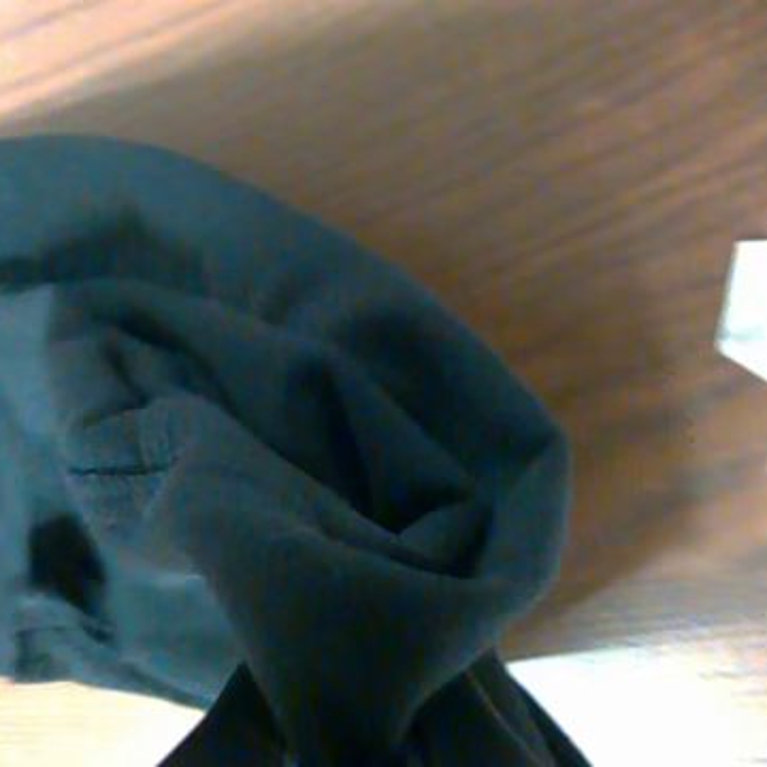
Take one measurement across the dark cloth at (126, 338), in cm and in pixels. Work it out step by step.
Physical size ~ 20.2 cm
Edge pixels: (125, 145), (129, 688)
Apparent size = sqrt((129 - 125)**2 + (688 - 145)**2) = 543 px
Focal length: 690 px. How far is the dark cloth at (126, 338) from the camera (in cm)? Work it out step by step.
Depth = focal length * physical size / apparent size = 690 * 20.2 / 543 = 25.7 cm
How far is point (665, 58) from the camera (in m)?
0.177
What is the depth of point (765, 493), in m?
0.179
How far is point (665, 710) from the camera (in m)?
0.194
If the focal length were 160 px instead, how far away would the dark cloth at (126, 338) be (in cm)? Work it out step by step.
Depth = focal length * physical size / apparent size = 160 * 20.2 / 543 = 6.0 cm
